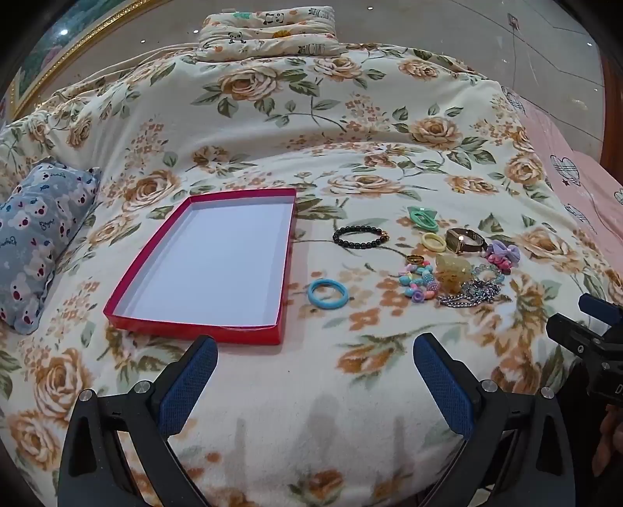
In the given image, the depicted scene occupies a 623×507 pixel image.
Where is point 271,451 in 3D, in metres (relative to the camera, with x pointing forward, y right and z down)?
(0.123, -0.029, 0.122)

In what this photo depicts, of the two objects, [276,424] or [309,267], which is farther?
[309,267]

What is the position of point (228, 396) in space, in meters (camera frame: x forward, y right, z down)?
(0.157, -0.067, 0.100)

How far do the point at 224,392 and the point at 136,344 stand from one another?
141 mm

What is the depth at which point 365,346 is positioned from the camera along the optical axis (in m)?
0.18

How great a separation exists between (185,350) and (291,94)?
0.66m

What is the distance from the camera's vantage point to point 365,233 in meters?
0.34

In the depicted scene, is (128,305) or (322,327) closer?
(322,327)

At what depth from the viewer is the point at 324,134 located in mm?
595

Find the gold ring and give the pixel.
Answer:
(414, 258)

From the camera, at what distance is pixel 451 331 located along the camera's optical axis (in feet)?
0.60

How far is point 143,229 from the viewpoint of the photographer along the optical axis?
16.25 inches

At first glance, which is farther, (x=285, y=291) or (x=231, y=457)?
(x=285, y=291)

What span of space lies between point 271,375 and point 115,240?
0.49 metres

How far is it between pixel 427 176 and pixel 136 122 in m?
0.79

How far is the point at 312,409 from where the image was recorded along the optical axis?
14.6cm

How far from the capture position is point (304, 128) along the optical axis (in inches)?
22.72

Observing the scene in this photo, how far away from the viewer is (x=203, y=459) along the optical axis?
0.372 ft
